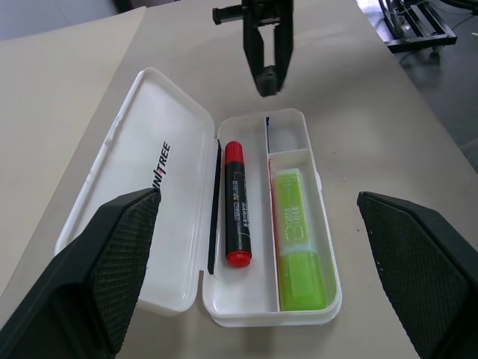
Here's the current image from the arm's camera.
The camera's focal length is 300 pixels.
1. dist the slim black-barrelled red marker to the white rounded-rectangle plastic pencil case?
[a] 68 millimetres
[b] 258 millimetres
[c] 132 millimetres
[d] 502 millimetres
a
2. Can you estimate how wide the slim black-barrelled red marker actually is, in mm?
18 millimetres
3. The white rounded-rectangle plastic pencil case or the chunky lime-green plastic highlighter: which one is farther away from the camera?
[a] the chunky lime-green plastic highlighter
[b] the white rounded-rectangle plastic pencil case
b
